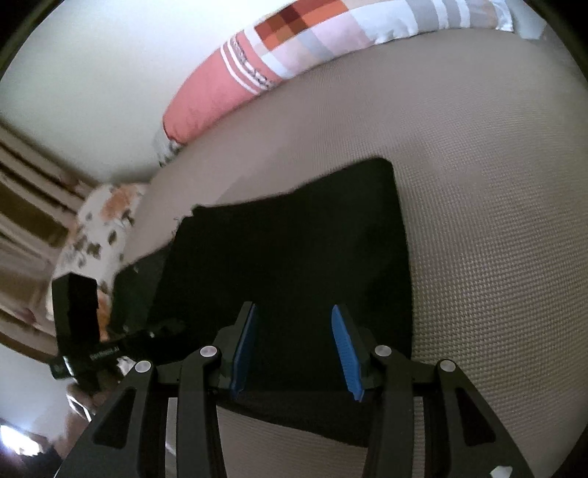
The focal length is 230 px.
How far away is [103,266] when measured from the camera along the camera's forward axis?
521 mm

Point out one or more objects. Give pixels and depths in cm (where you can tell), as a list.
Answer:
- pants (294,257): 18.6 cm
- bed (496,221)

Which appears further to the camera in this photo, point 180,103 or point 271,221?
point 180,103

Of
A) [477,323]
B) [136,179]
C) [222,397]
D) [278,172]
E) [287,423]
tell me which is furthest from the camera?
[136,179]

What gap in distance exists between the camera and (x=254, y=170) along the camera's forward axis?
0.293 metres

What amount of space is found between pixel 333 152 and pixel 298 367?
8.02 inches

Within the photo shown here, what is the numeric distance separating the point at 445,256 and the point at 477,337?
6.0 centimetres

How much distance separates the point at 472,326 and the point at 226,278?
0.208 meters

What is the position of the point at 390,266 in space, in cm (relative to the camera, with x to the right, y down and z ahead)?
(6.4, 1.7, 14.1)

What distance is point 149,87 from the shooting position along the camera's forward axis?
1.467 feet

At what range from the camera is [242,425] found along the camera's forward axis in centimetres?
14.9

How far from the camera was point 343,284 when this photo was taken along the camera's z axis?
0.154 metres

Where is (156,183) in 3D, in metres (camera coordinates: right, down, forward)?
(-0.437, -0.180, 0.607)

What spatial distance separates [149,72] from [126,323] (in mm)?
637

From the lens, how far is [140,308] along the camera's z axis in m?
0.291

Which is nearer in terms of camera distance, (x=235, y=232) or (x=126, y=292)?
(x=235, y=232)

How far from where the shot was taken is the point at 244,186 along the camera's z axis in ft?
0.948

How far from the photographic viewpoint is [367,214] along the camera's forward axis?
163 mm
